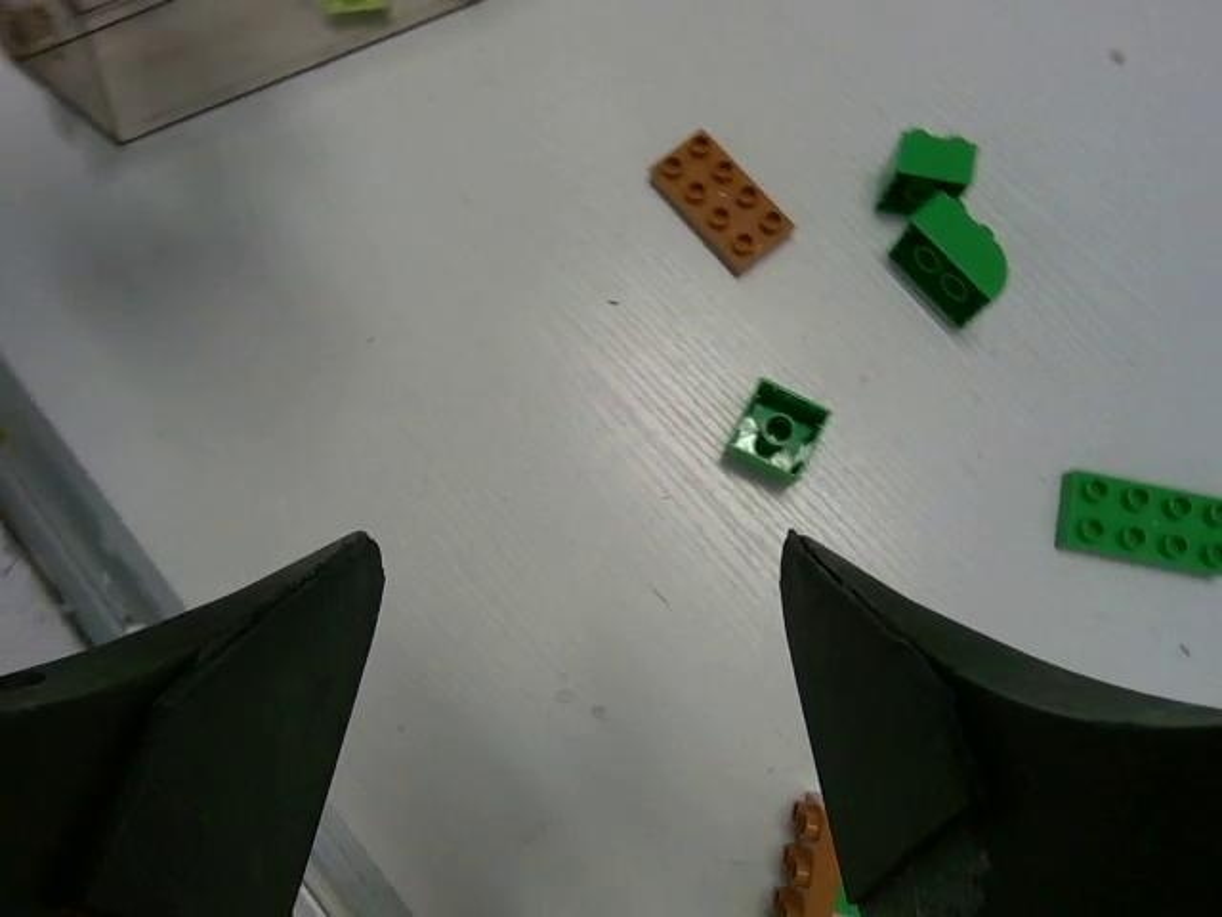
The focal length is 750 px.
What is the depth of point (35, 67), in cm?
31.9
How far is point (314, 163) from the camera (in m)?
0.35
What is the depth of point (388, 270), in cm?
34.1
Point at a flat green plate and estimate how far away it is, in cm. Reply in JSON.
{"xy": [1144, 522], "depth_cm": 29.6}
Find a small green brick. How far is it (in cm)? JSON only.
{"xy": [778, 430], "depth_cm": 30.8}
